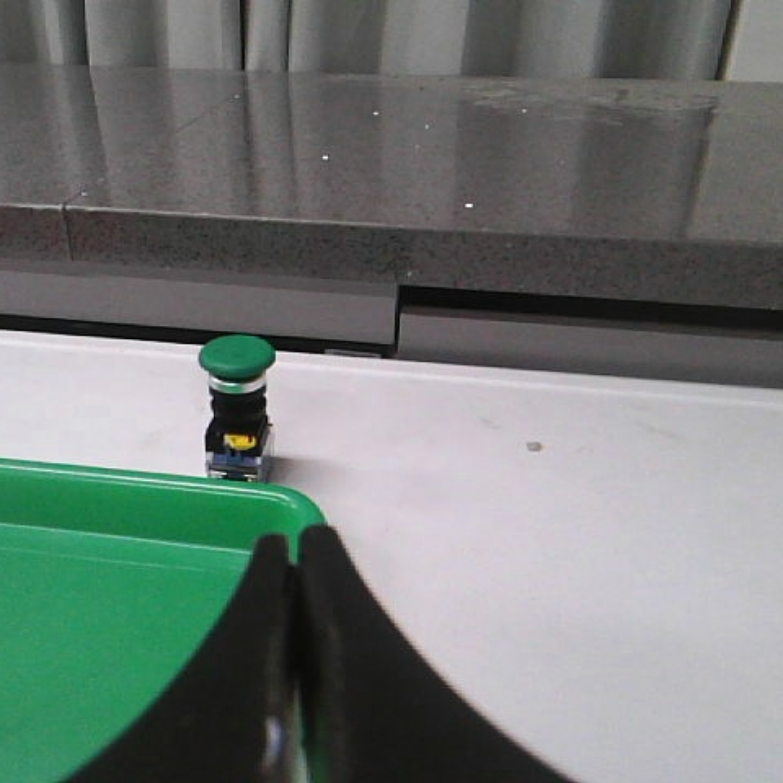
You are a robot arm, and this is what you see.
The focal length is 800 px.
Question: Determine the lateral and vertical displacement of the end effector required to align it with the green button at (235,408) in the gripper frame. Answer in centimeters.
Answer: 3.1 centimeters left, then 8.5 centimeters down

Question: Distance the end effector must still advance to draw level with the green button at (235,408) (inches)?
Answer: approx. 10.6 inches

